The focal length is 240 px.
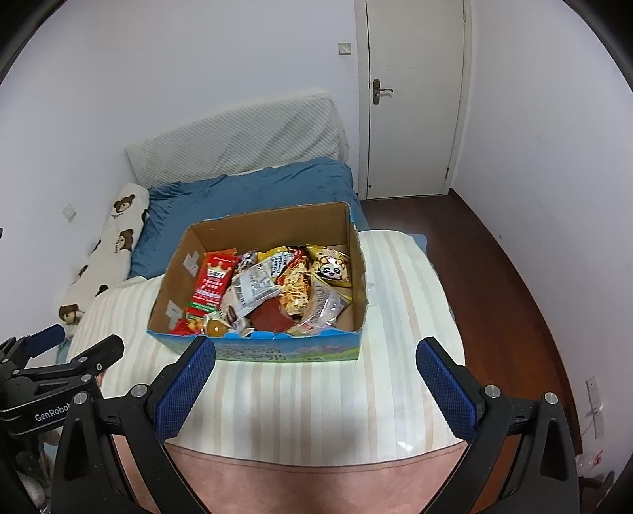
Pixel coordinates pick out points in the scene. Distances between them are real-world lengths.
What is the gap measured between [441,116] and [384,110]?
52.8 centimetres

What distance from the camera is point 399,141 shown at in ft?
5.48

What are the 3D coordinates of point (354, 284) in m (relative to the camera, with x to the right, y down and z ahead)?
(0.067, 0.030, 0.429)

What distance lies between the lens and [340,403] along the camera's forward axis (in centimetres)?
33.4

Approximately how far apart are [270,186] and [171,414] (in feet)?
4.74

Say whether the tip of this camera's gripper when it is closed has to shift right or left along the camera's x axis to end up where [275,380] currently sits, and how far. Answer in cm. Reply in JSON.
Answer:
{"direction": "left", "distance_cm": 6.8}

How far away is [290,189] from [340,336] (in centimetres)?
117.7

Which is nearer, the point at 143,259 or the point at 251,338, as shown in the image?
the point at 251,338

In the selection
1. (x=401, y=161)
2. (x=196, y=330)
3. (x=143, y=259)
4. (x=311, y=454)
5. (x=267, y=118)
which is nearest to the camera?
(x=311, y=454)

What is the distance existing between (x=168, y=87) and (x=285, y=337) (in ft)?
5.73

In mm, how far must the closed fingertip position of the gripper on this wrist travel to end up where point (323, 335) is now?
170

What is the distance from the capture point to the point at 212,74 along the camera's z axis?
106.8 cm

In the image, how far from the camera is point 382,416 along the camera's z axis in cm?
31.2

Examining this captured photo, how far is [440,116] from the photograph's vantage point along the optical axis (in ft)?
4.95

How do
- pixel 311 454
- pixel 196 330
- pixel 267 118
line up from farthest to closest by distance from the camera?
pixel 267 118, pixel 196 330, pixel 311 454

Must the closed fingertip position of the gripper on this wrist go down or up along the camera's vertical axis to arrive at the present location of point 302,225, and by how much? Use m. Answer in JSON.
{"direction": "up", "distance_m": 0.124}

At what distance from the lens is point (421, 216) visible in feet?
6.12

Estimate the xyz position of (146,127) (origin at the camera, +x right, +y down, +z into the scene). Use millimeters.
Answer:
(-1203, -996, 1191)

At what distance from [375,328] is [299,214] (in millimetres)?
260

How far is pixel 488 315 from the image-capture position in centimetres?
122.8

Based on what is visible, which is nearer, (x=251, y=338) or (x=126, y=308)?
(x=251, y=338)

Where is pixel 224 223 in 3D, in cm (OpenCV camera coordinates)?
(-19.6, -9.4, 48.3)

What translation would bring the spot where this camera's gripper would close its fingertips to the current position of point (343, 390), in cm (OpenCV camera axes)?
(4.1, 15.6, 21.8)

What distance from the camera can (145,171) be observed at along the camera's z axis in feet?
4.63

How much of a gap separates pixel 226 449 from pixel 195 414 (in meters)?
0.08

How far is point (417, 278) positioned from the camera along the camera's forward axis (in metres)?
0.46

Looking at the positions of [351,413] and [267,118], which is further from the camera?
[267,118]
